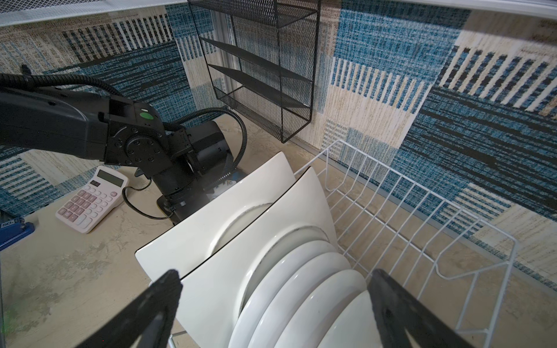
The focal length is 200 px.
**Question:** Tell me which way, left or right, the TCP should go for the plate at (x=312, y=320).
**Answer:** Right

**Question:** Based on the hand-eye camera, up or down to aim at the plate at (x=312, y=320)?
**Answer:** Down

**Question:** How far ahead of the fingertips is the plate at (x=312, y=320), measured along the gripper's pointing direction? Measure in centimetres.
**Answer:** About 4.7 centimetres

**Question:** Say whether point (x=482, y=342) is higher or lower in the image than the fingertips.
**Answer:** Lower

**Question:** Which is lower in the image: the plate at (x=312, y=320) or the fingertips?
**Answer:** The plate at (x=312, y=320)

